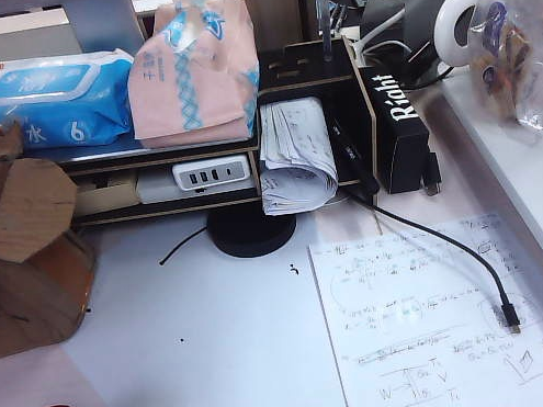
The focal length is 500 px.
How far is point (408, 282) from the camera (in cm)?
49.0
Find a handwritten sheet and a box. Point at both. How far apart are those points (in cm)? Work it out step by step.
Handwritten sheet: pixel (464, 406), depth ≈ 39.5 cm
Box: pixel (23, 270), depth ≈ 40.8 cm
Offset across the image ≈ 37.0 cm
Depth offset = 40.8 - 39.5 = 1.3 cm
Straight-line distance = √(offset across the image² + depth offset²) = √(37.0² + 1.3²) = 37.0 cm
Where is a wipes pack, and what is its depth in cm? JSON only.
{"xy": [67, 100], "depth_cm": 48.2}
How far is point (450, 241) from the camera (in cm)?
51.1
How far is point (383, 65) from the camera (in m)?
0.701
